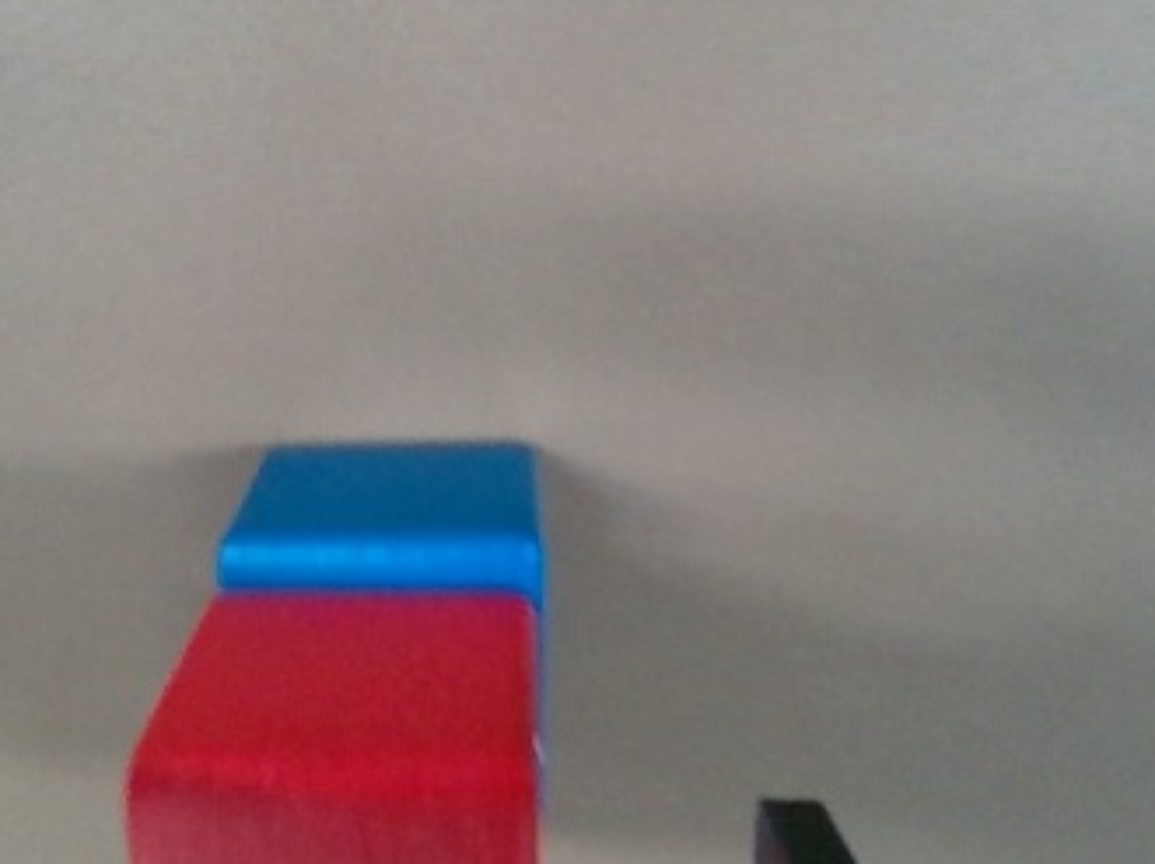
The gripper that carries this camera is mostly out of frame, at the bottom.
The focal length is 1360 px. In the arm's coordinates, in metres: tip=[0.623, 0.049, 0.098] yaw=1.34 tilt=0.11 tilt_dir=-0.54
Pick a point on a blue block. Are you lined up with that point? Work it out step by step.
Blue block: pixel (376, 512)
Spot straight below the gripper: (371, 834)
Gap right in the image: about -0.004 m
Gap up in the image: about 0.020 m
Image right, in the arm's axes = (cos(yaw), sin(yaw)) = (cos(1.34), sin(1.34)) = (0.229, 0.973)
Image up, in the arm's axes = (-sin(yaw), cos(yaw)) = (-0.973, 0.229)
Move = gap right * image right + gap up * image up = -0.004 * (0.229, 0.973) + 0.020 * (-0.973, 0.229) = (-0.020, 0.001) m
New position = tip + move = (0.623, 0.049) + (-0.020, 0.001) = (0.603, 0.050) m
Distance to move = sqrt((-0.020)^2 + 0.001^2) = 0.02002 m
Lined up (within 0.02 m)? 0.02002 >= 0.02, so no
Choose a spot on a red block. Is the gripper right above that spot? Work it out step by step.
Red block: pixel (330, 788)
Spot straight below the gripper: (371, 834)
Gap right in the image: about -0.004 m
Gap up in the image: about 0.011 m
Image right, in the arm's axes = (cos(yaw), sin(yaw)) = (cos(1.34), sin(1.34)) = (0.229, 0.973)
Image up, in the arm's axes = (-sin(yaw), cos(yaw)) = (-0.973, 0.229)
Move = gap right * image right + gap up * image up = -0.004 * (0.229, 0.973) + 0.011 * (-0.973, 0.229) = (-0.012, -0.001) m
New position = tip + move = (0.623, 0.049) + (-0.012, -0.001) = (0.611, 0.048) m
Distance to move = sqrt((-0.012)^2 + (-0.001)^2) = 0.012 m
Lined up (within 0.02 m)? 0.012 < 0.02, so yes
